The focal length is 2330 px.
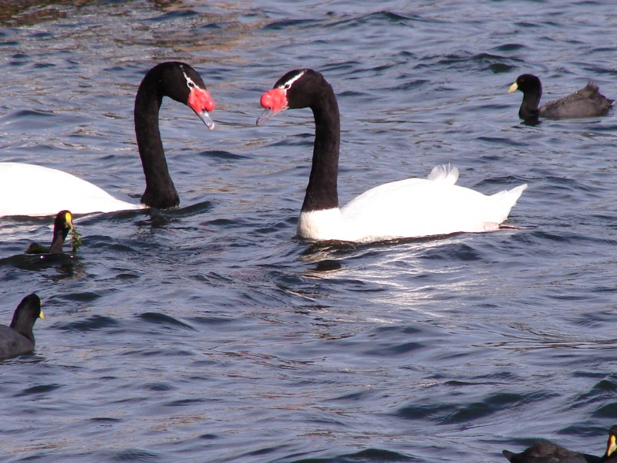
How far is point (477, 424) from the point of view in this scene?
1274 centimetres

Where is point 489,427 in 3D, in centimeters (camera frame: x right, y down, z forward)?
(98, 106, 1264)

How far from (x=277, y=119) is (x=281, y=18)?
33.0 ft

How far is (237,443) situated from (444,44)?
89.4 ft

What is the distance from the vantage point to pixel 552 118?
108 feet

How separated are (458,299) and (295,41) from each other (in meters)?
22.5

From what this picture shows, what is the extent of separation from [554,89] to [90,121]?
29.0 ft

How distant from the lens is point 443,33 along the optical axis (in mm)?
40562

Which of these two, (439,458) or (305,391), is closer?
(439,458)

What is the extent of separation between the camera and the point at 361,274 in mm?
19109

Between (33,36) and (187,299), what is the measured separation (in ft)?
73.1

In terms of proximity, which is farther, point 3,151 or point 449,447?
point 3,151

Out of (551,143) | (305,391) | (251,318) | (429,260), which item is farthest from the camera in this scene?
(551,143)

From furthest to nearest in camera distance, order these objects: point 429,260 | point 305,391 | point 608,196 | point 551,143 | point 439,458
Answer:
point 551,143 → point 608,196 → point 429,260 → point 305,391 → point 439,458

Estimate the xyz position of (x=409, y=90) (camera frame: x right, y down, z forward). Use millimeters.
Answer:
(1500, -2082, 34531)

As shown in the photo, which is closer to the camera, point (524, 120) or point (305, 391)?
point (305, 391)

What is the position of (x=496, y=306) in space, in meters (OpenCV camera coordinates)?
(1.40, 0.56, 17.34)

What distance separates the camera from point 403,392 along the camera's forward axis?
13641mm

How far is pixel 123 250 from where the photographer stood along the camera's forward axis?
67.3 feet

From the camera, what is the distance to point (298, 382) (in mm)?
14031

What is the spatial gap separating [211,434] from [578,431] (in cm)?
195

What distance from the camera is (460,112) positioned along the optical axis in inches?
1268

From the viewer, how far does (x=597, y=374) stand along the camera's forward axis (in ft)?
45.9
